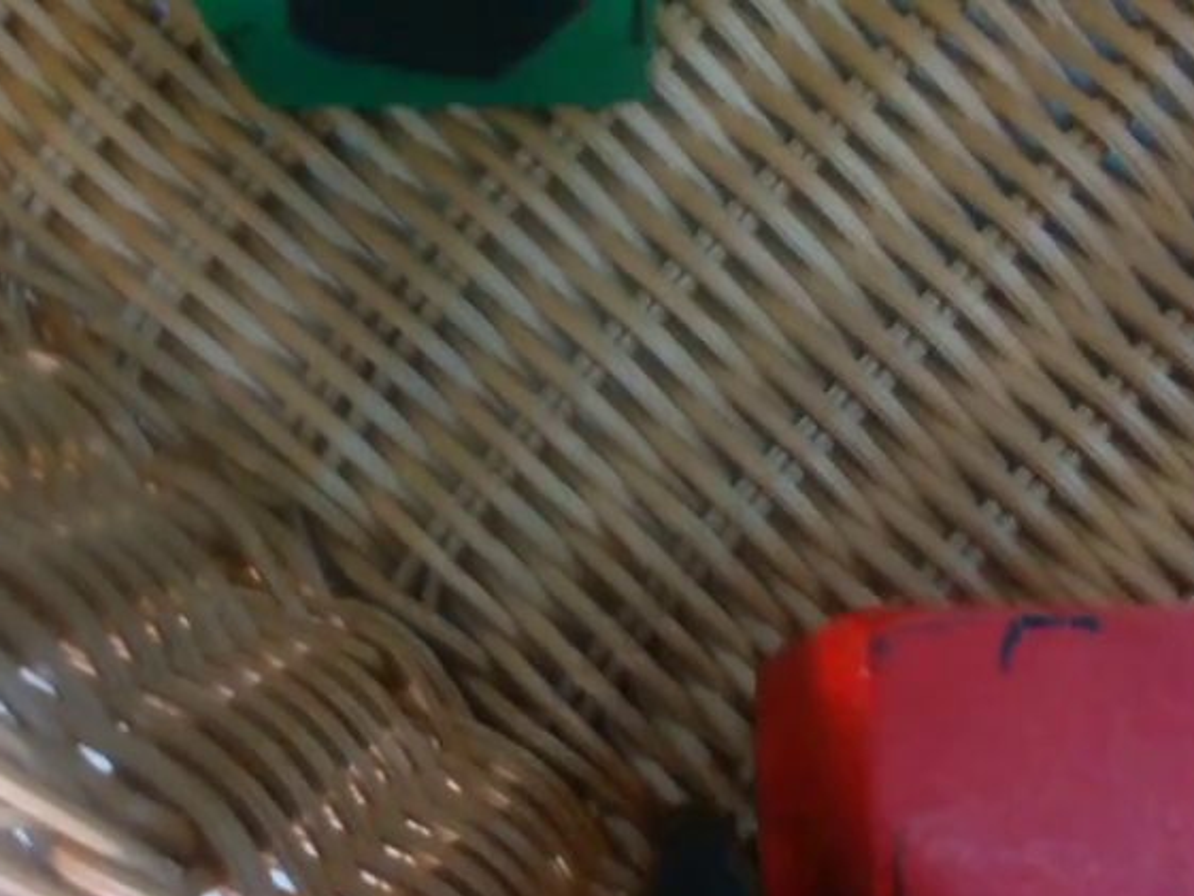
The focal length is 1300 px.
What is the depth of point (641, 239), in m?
0.165
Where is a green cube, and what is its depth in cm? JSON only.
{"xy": [430, 56], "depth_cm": 12.6}
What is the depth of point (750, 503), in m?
0.161
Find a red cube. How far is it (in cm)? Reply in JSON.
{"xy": [1029, 820], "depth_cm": 10.4}
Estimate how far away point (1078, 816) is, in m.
0.104
